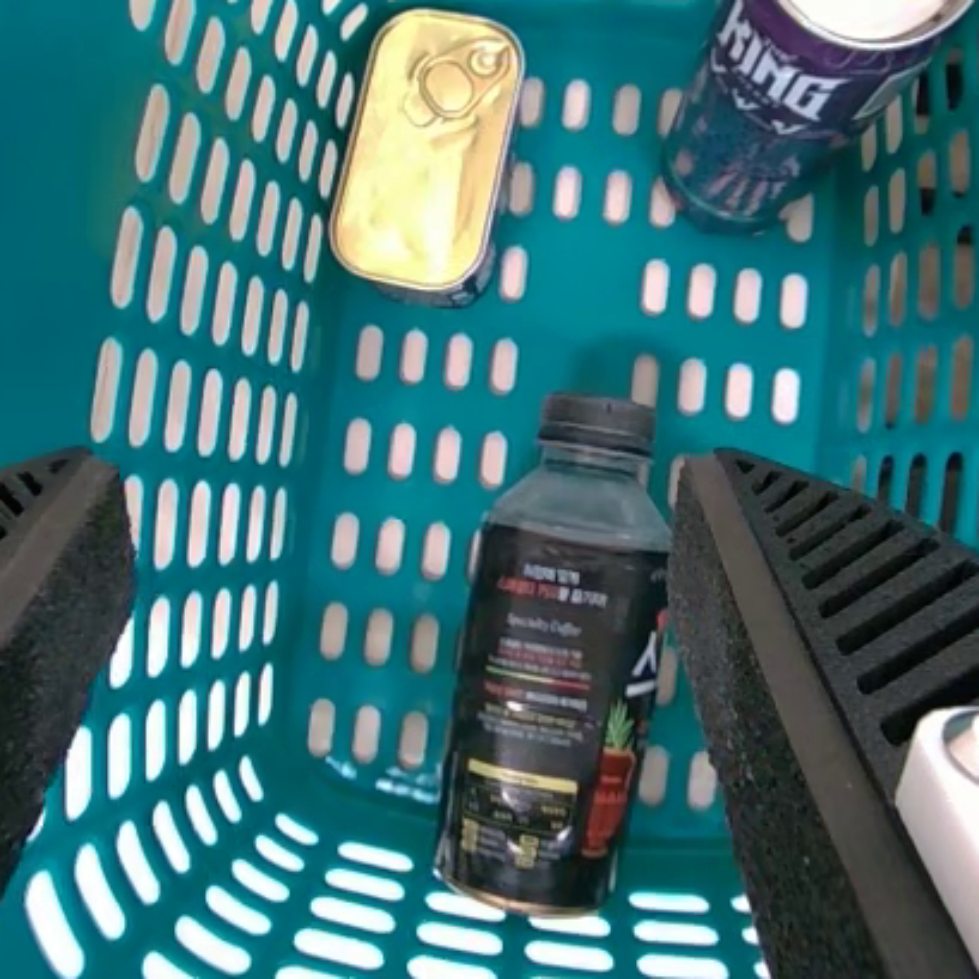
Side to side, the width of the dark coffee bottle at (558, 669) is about 6.1 centimetres.
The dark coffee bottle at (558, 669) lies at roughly 28.9 centimetres from the camera.
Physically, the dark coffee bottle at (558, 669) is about 16.2 centimetres in length.
